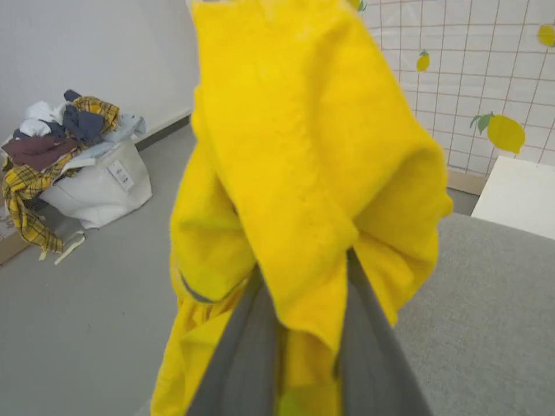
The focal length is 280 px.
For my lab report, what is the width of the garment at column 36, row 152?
0.097 m

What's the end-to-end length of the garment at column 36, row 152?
0.176 m

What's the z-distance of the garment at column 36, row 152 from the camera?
0.807 m

